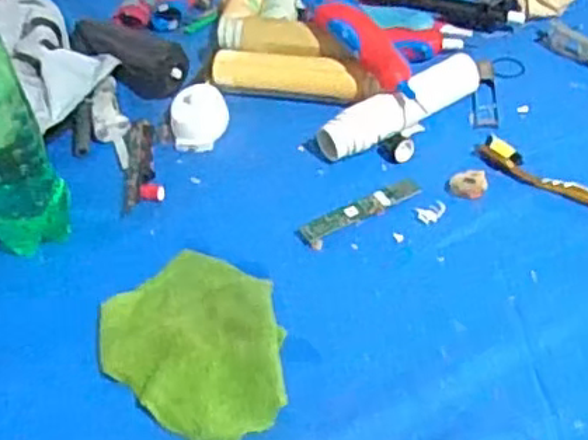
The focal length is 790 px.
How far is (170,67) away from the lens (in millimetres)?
673

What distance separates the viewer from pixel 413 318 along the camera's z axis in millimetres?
495

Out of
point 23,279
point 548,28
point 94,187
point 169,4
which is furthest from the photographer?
point 169,4

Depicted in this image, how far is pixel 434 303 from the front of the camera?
1.653 feet

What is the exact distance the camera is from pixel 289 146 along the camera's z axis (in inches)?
24.84

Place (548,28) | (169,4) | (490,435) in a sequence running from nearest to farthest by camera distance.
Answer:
(490,435) < (548,28) < (169,4)

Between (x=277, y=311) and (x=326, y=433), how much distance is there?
97 mm

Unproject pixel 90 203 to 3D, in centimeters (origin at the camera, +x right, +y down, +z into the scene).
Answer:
(-15.4, -1.2, 60.8)

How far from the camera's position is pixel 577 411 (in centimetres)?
43.0

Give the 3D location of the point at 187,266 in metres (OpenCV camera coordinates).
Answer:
(-0.072, 0.032, 0.534)

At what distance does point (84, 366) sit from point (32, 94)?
292mm

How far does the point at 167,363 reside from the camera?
0.474 m

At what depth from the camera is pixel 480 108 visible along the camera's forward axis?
2.076 feet

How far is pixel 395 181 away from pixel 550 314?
0.518 feet

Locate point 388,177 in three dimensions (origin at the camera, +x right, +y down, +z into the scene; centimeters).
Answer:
(7.1, -3.2, 59.0)

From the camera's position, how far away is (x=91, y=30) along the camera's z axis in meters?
0.760

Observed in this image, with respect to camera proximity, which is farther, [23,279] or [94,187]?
[94,187]

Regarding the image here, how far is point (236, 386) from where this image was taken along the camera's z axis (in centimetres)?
46.3

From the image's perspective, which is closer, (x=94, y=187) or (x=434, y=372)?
(x=434, y=372)

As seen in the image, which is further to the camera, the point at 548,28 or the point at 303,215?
the point at 548,28

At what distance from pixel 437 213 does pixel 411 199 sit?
0.023 meters

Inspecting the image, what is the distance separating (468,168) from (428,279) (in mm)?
105

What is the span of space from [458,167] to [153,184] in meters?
0.229
